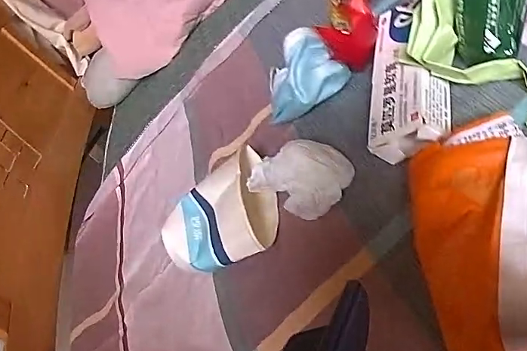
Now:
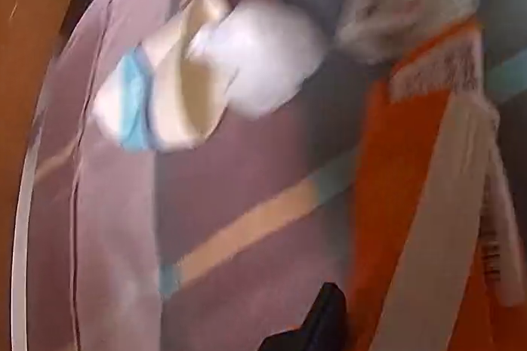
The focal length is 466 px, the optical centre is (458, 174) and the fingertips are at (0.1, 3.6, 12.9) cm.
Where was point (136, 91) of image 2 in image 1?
[198, 224]
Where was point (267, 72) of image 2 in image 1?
[321, 182]
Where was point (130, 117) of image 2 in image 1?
[195, 244]
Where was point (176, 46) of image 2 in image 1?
[235, 181]
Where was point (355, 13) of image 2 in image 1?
[379, 129]
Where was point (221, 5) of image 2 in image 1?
[256, 155]
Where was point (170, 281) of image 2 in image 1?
out of view
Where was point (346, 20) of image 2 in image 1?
[373, 135]
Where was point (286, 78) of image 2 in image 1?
[335, 185]
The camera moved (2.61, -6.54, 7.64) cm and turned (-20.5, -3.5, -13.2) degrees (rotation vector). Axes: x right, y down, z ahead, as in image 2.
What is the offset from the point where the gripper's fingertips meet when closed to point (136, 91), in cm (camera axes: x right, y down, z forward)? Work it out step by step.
Match in image 1: (198, 224)
Lens distortion: too large to triangulate
Estimated depth: about 21.4 cm
Right of the camera: about -18.2 cm
Down from the camera: about -4.7 cm
From the fingertips = (right, down, depth) - fingertips = (-18.2, -4.7, 21.4) - (0.1, 3.6, 12.9) = (-18.3, -8.3, 8.5) cm
If I closed now, would that point be between the fingertips? no
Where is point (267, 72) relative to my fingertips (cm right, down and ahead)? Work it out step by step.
Match in image 1: (321, 182)
Lens distortion: too large to triangulate
Estimated depth: about 18.7 cm
Right of the camera: about -8.3 cm
Down from the camera: about -4.4 cm
From the fingertips = (right, down, depth) - fingertips = (-8.3, -4.4, 18.7) - (0.1, 3.6, 12.9) = (-8.4, -8.0, 5.8) cm
If I closed now, would that point be between the fingertips? no
